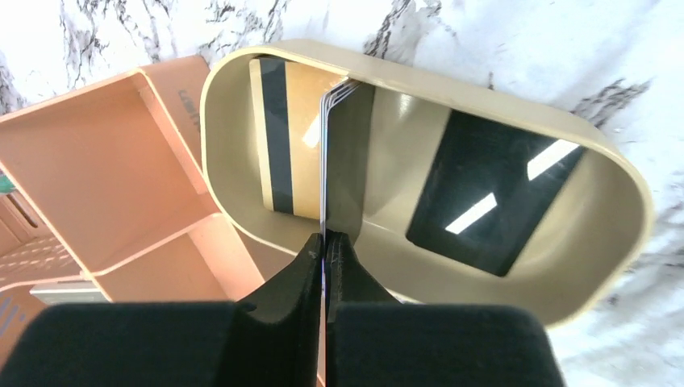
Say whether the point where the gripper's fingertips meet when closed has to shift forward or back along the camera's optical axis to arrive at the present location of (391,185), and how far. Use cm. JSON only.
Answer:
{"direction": "forward", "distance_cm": 4.0}

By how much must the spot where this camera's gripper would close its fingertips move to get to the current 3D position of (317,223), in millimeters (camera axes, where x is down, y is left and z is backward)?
(-4, 9, -52)

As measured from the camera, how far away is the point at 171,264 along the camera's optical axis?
0.739 ft

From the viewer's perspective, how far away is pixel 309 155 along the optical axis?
0.584 ft

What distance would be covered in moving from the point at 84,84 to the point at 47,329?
275mm

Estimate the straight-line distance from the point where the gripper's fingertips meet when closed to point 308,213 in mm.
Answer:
53

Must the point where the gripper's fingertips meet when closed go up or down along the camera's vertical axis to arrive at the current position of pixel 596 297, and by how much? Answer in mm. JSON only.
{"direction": "down", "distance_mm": 22}

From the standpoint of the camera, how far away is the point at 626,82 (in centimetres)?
13.8

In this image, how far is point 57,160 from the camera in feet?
0.583

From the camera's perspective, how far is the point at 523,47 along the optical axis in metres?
0.144

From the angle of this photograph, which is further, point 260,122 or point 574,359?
point 574,359

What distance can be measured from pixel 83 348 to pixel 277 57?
5.55 inches

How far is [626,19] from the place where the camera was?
12.9cm

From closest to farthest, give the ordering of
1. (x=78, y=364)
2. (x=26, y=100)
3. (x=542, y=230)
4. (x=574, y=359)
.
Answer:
(x=78, y=364), (x=542, y=230), (x=574, y=359), (x=26, y=100)

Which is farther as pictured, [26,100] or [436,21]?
[26,100]

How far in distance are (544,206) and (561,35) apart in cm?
7.4

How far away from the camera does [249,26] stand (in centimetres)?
18.0

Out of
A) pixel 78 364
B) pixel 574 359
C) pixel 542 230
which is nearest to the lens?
pixel 78 364

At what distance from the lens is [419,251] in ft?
0.655

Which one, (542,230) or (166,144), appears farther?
(166,144)

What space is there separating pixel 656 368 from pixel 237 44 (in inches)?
11.66

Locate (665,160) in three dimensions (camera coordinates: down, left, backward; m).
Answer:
(-0.016, -0.136, -0.146)

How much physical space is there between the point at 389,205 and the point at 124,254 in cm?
14.9

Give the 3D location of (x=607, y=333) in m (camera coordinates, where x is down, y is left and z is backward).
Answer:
(0.077, -0.150, -0.197)

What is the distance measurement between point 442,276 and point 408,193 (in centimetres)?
4.9

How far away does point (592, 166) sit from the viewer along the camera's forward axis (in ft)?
0.484

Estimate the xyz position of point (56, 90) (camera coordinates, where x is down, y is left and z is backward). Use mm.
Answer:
(-79, 212, -253)
